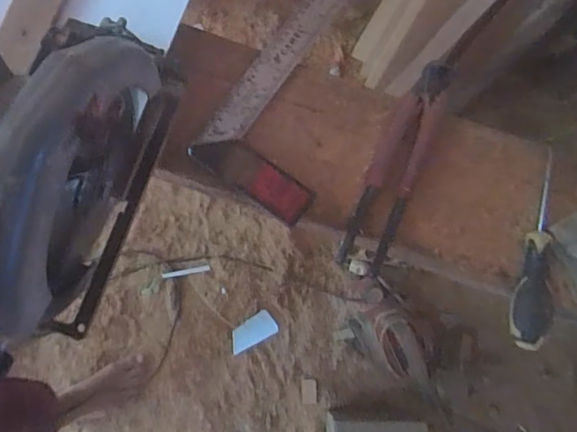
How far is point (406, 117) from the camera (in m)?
0.475
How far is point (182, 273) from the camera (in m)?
1.172
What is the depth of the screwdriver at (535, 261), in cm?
46.9
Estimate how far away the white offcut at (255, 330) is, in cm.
115.7
